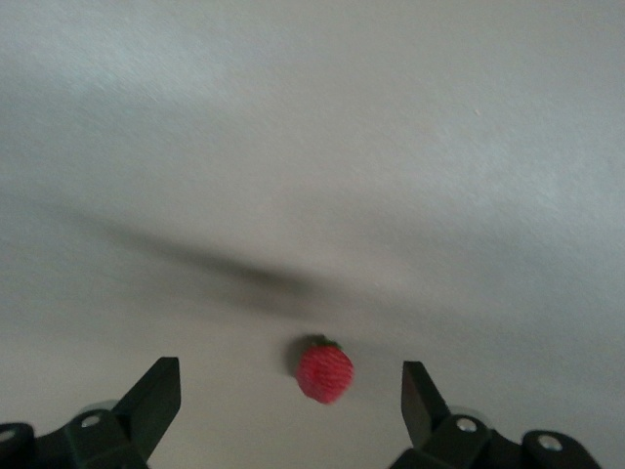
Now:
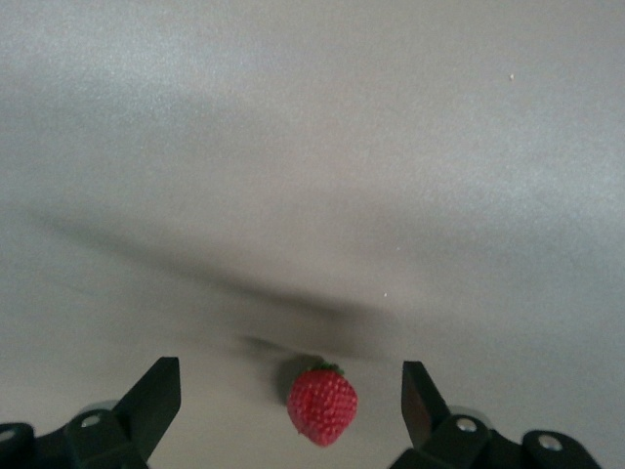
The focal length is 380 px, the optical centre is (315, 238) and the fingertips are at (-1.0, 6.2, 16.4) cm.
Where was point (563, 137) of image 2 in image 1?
[517, 160]
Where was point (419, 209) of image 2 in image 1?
[403, 214]
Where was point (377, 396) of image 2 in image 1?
[369, 367]
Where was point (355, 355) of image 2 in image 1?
[351, 334]
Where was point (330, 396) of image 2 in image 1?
[332, 365]
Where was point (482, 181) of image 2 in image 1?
[454, 193]
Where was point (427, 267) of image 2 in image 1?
[409, 261]
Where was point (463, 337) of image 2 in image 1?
[439, 319]
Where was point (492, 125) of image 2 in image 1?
[462, 149]
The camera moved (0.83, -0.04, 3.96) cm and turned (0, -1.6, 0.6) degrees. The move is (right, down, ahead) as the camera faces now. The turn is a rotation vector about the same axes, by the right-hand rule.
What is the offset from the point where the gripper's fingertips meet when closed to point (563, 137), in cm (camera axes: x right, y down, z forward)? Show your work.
Same point in image 1: (517, 160)
Lens distortion: small
Without the rotation = (517, 160) rotated by (0, 1.6, -0.6) degrees = (530, 157)
Parallax in x = 530 - 563 = -33 px
Pixels from centre = 530 - 315 = 215 px
Depth = (focal length * move right - pixels from centre * move ahead) / parallax = (380 * 0.83 - 215 * 3.96) / (-33) = (315.4 - 851.4) / (-33) = -536 / (-33) = 16.2 cm
Right of the camera ≈ 10.7 cm
Down from the camera ≈ -4.4 cm
Offset = (right, down, depth) - fingertips = (10.7, -4.4, 16.2) - (-1.0, 6.2, 16.4) = (11.7, -10.6, -0.2) cm
Between the fingers? no
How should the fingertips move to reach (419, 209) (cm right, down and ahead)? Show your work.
Same point in image 1: (403, 214)
Lens distortion: small
Without the rotation = (403, 214) rotated by (0, 1.6, -0.6) degrees = (414, 213)
Parallax in x = 414 - 419 = -5 px, too small to triangulate
Depth by eye ≈ 16.5 cm
Right of the camera = (x - centre x) * depth / focal length = (419 - 315) * 16.5 / 380 = 4.5 cm
Down from the camera = (y - centre y) * depth / focal length = (209 - 238) * 16.5 / 380 = -1.3 cm
Offset = (right, down, depth) - fingertips = (4.5, -1.3, 16.5) - (-1.0, 6.2, 16.4) = (5.5, -7.5, 0.1) cm
Between the fingers? no
